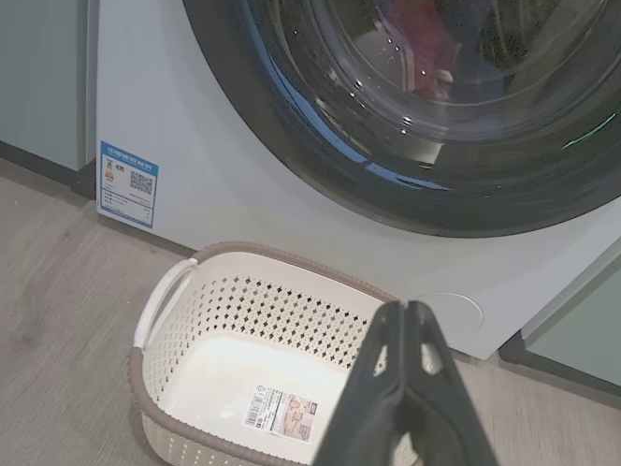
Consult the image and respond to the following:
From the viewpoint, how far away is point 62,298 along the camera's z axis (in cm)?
62.5

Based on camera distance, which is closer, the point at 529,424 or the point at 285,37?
the point at 285,37

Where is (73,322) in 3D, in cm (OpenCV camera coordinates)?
(-27.3, 10.7, 60.3)

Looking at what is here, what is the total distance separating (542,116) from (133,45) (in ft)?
1.353

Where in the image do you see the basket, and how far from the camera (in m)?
(194, 311), 0.566 m

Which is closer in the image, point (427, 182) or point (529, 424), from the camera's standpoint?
point (427, 182)

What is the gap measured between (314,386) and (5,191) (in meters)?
0.508

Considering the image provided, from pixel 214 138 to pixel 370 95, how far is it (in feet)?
0.595

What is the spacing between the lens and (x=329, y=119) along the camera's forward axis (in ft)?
1.556

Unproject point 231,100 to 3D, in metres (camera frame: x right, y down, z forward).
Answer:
(-0.073, -0.128, 0.479)

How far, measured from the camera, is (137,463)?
0.503m

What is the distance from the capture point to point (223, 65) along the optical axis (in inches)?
18.07

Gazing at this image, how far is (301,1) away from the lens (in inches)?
17.12

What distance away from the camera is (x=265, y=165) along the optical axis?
1.810 feet

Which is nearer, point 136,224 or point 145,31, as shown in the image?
point 145,31

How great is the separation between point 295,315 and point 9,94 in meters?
0.405

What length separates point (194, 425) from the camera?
53.9cm

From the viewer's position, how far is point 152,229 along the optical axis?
0.683 m
